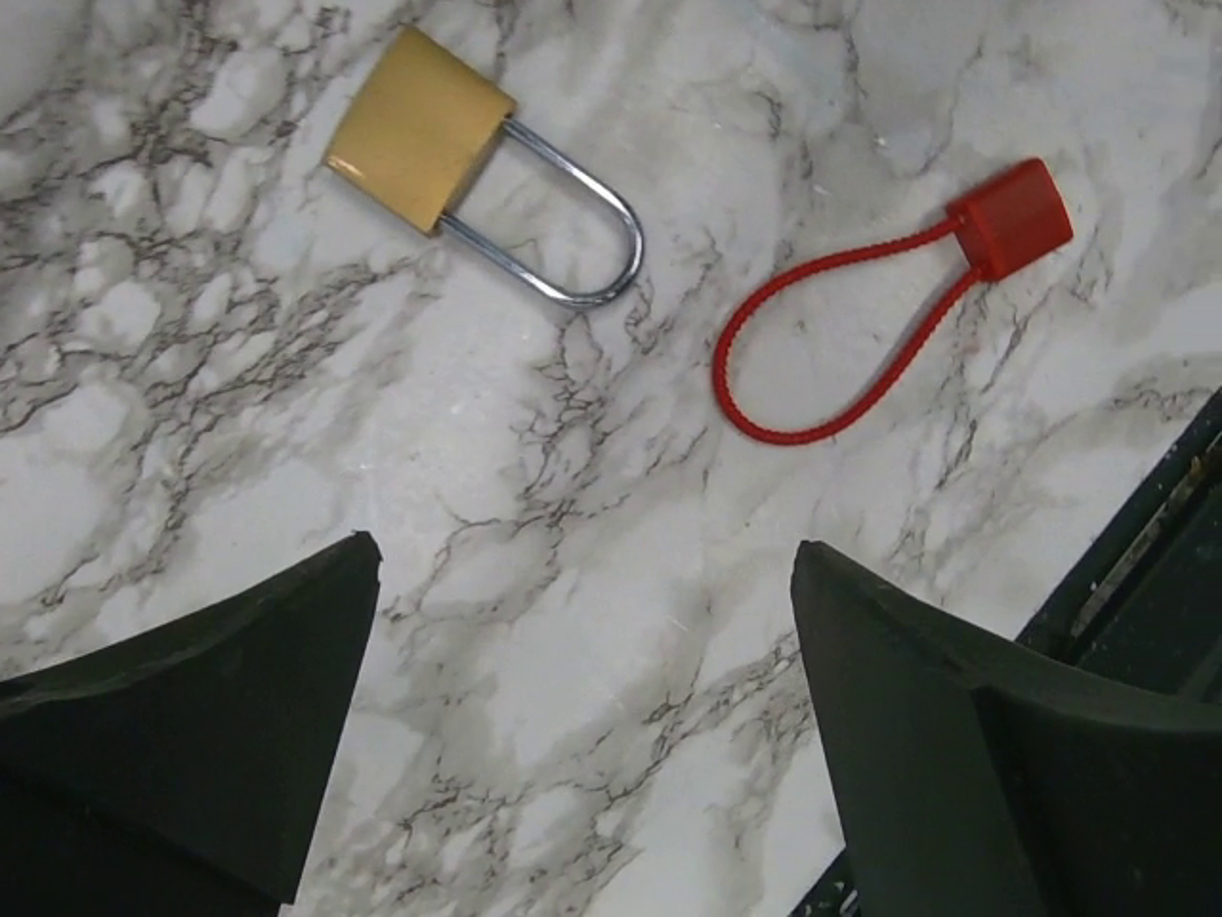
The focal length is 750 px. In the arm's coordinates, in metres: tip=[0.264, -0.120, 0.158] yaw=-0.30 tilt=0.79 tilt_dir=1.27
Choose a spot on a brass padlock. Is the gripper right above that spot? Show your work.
Brass padlock: pixel (426, 119)
Spot straight below the gripper: (598, 484)
Error right in the picture ≈ -0.059 m
Error up in the picture ≈ 0.130 m
Picture right, in the arm's axes = (cos(yaw), sin(yaw)) = (cos(-0.30), sin(-0.30)) = (0.955, -0.296)
Picture up, in the arm's axes = (-sin(yaw), cos(yaw)) = (0.296, 0.955)
Move = error right · picture right + error up · picture up = -0.059 · (0.955, -0.296) + 0.130 · (0.296, 0.955) = (-0.018, 0.142) m
New position = tip + move = (0.264, -0.120) + (-0.018, 0.142) = (0.246, 0.022) m
Length of the move = √((-0.018)² + 0.142²) = 0.143 m
Lined up (within 0.02 m)? 0.143 ≥ 0.02, so no
